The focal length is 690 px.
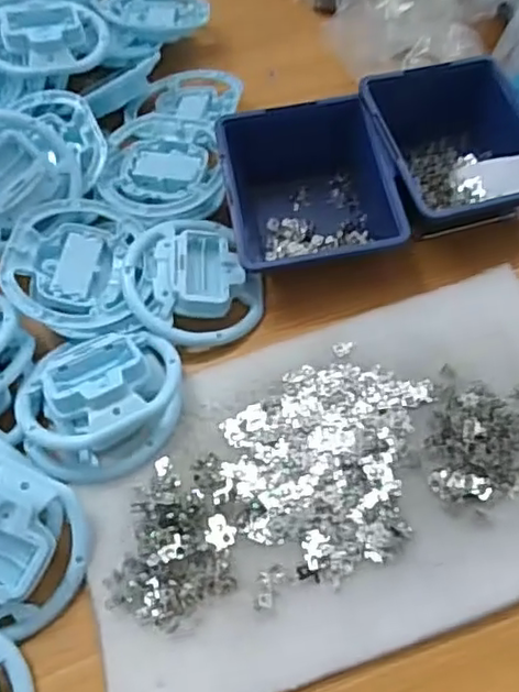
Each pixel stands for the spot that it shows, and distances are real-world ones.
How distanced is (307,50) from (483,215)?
0.26 m

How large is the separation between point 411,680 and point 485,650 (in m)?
0.04

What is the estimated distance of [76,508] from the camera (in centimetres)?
41.1

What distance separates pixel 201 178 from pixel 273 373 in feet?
0.57

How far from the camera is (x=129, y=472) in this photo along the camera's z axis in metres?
0.44

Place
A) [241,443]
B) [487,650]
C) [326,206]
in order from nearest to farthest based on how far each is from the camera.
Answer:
[487,650], [241,443], [326,206]

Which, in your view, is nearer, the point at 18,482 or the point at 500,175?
the point at 18,482

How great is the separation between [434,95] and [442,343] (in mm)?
218

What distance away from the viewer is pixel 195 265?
497 mm

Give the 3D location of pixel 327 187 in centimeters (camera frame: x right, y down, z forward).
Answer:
(5.6, -13.0, 56.0)

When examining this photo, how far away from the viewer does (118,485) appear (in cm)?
43.1

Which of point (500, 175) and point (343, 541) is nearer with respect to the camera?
point (343, 541)

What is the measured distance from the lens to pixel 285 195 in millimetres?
559

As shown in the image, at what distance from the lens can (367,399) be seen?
44.4cm

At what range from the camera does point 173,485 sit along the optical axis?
42.8 centimetres

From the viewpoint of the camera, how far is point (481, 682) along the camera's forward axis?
355 millimetres

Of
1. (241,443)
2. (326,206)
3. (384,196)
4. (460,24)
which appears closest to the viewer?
(241,443)

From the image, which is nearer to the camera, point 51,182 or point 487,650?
point 487,650

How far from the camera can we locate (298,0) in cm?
70.0

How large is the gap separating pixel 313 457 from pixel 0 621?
7.70 inches

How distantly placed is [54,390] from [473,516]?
264 mm

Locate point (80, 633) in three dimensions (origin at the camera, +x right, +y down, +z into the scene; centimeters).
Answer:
(-9.8, 15.9, 39.4)

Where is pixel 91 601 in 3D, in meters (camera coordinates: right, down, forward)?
(-0.093, 0.143, 0.398)
